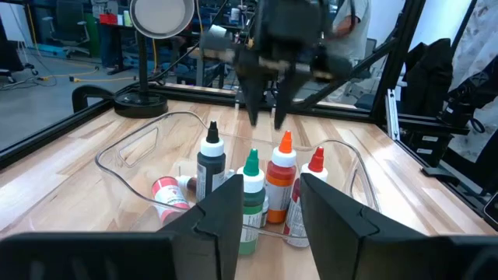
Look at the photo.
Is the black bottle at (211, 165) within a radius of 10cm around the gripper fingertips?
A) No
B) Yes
A
